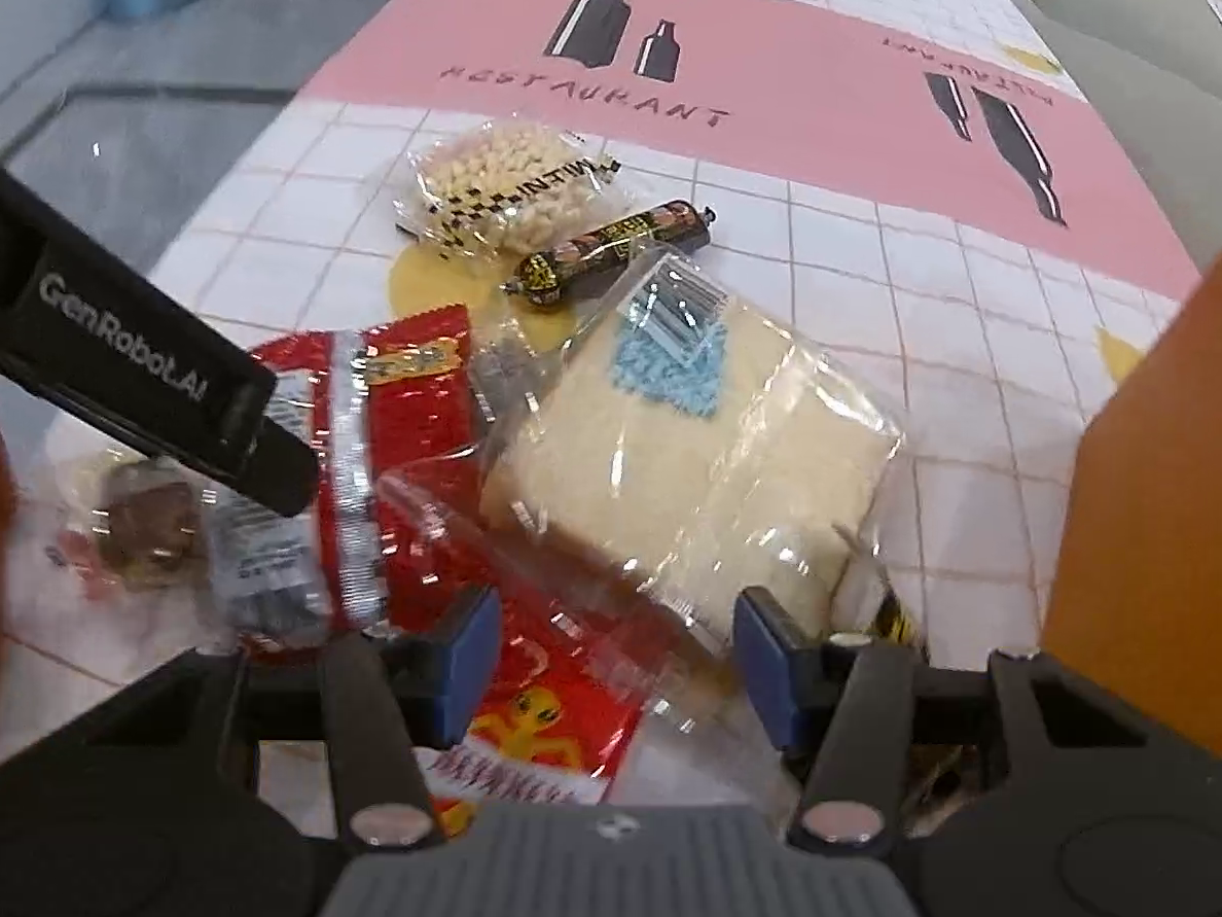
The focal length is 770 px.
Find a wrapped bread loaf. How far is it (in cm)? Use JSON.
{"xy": [705, 434], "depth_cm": 22.1}
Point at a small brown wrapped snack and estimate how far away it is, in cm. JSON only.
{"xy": [144, 518], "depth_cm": 18.9}
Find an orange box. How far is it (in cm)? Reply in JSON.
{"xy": [1157, 538], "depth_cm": 18.3}
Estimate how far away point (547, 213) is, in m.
0.300
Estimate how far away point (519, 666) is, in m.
0.197
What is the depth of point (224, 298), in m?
0.277
